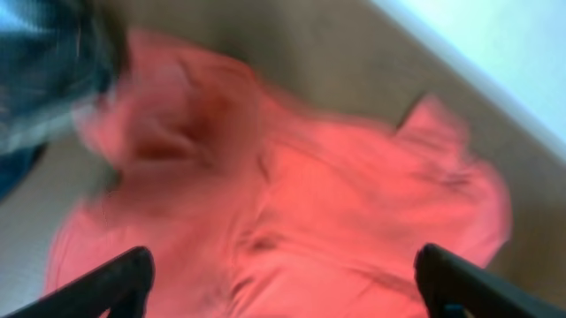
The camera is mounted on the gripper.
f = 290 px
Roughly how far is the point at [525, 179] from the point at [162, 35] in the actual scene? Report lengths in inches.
26.6

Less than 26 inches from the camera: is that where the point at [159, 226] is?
Yes

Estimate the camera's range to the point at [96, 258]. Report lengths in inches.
10.1

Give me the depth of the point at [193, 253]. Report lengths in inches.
11.5

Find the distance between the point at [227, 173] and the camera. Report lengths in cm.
31.4

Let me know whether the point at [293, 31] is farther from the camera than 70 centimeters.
No

